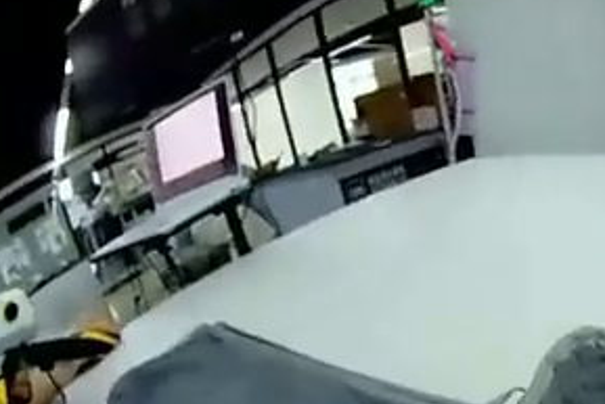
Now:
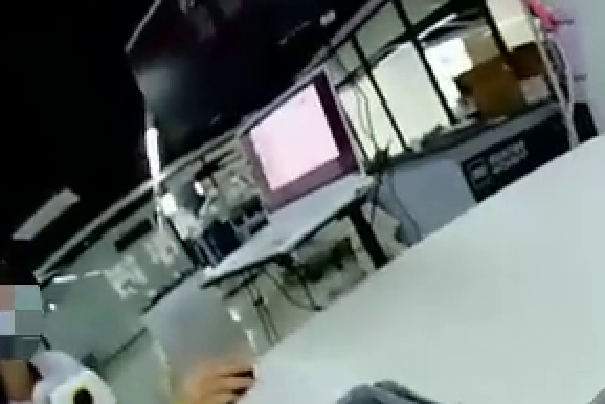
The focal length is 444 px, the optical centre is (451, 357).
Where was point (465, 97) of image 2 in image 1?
[360, 118]
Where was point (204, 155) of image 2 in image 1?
[107, 144]
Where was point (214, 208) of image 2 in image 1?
[107, 199]
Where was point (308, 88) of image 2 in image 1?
[210, 94]
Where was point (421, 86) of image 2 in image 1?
[322, 103]
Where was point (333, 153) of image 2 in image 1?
[219, 155]
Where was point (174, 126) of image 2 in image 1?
[92, 109]
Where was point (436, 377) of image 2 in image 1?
[261, 326]
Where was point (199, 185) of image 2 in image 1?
[97, 174]
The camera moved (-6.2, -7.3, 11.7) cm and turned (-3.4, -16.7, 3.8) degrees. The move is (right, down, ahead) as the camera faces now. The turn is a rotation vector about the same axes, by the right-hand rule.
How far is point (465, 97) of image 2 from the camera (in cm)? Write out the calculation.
Match in image 1: (360, 118)
Lens distortion: too large to triangulate
Estimated depth ≈ 323.4 cm
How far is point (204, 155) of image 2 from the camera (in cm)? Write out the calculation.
Match in image 1: (107, 144)
Lens distortion: too large to triangulate
Estimated depth ≈ 501.9 cm
